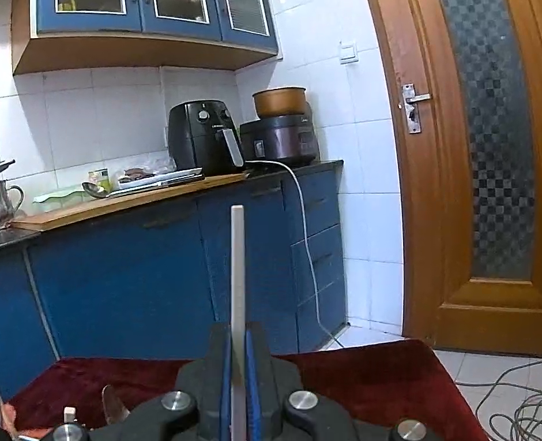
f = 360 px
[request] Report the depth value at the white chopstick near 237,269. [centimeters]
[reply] 14.3 centimeters
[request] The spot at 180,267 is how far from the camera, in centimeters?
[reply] 89.7 centimeters
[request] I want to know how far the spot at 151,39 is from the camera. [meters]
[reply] 1.039 meters
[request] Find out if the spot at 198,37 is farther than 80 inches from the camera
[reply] nope
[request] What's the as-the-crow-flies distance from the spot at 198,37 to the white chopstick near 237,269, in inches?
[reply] 49.5 inches
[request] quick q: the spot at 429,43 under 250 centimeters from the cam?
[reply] yep
